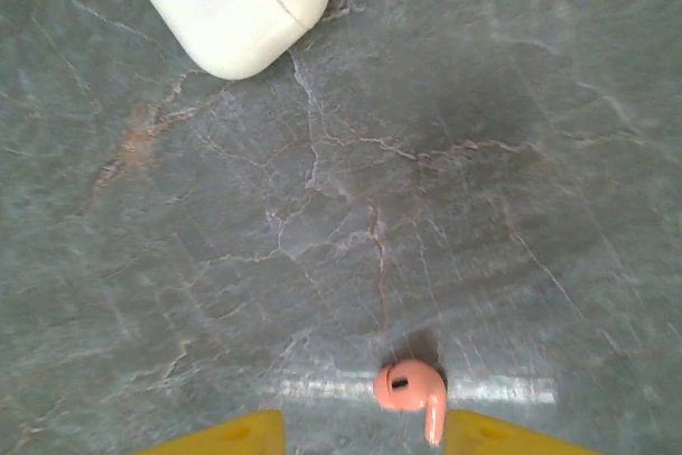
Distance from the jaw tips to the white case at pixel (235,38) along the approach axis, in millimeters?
about 56 millimeters
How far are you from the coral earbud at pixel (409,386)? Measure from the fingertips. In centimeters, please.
about 4.0 centimeters
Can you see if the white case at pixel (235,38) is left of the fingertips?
yes
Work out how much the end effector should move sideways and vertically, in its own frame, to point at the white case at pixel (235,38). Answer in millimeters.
left by 33 millimeters, then up by 76 millimeters
